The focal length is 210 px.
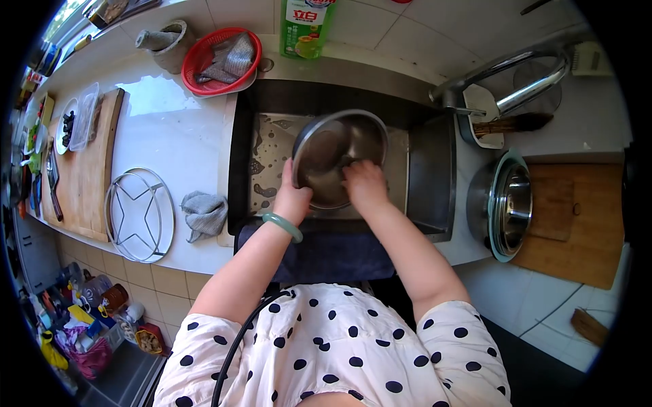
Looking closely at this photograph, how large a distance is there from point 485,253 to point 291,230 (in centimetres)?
57.3

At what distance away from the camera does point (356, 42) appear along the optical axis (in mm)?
415

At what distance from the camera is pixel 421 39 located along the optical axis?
379mm

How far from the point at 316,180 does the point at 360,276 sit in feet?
0.773

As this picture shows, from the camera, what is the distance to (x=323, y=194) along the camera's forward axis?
18.56 inches

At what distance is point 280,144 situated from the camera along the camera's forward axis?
0.618 metres

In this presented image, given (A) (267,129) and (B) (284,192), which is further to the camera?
(A) (267,129)

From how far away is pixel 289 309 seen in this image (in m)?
0.256

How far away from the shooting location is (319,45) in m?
0.342

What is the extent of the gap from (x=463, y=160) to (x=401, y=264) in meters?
0.385

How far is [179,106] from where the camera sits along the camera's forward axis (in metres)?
0.356

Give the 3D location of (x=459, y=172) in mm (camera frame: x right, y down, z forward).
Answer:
(388, -64, 485)

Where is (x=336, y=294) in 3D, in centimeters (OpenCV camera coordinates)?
(2.8, 16.7, 32.5)

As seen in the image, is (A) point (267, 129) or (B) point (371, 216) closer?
(B) point (371, 216)

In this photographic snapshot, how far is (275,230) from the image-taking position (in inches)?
12.30

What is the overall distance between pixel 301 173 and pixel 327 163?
101 millimetres

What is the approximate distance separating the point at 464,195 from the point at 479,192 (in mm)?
65

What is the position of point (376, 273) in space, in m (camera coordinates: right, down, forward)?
(0.130, 0.179, 0.446)

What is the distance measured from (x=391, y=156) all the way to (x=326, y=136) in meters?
0.281

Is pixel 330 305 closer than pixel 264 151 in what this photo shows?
Yes

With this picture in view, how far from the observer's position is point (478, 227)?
45.5cm
